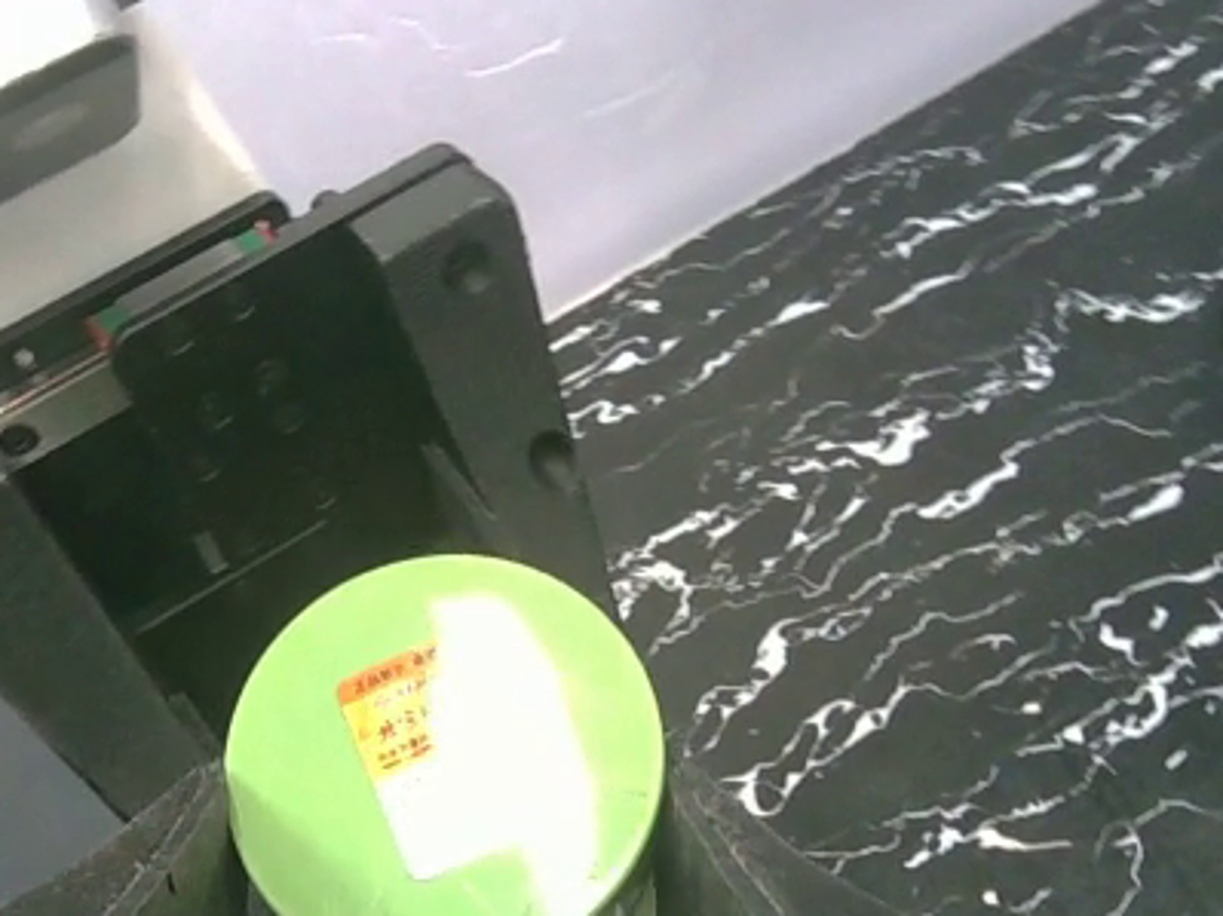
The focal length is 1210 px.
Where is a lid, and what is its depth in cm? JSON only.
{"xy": [445, 758], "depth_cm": 13.2}
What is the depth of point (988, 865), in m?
0.500
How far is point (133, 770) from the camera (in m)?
0.178
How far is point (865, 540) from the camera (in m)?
0.612
